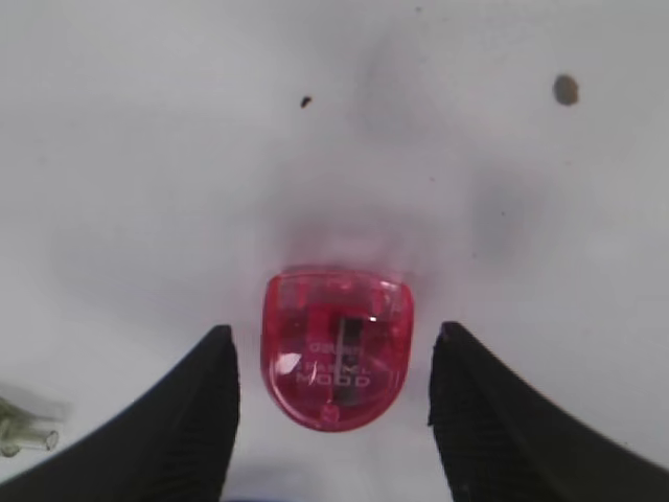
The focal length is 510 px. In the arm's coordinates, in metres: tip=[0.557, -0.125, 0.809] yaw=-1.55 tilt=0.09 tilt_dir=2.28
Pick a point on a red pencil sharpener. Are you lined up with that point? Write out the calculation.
Red pencil sharpener: pixel (337, 347)
Going straight down, the gripper lands at: (331, 338)
Gap right in the image ≈ 0.001 m
Gap up in the image ≈ -0.002 m
Image right, in the arm's axes = (cos(yaw), sin(yaw)) = (cos(-1.55), sin(-1.55)) = (0.021, -1.000)
Image up, in the arm's axes = (-sin(yaw), cos(yaw)) = (1.000, 0.021)
Move = gap right · image right + gap up · image up = 0.001 · (0.021, -1.000) + (-0.002) · (1.000, 0.021) = (-0.002, -0.001) m
New position = tip + move = (0.557, -0.125) + (-0.002, -0.001) = (0.555, -0.126) m
Distance to move = √((-0.002)² + (-0.001)²) = 0.002 m
Lined up (within 0.02 m)? 0.002 < 0.02, so yes
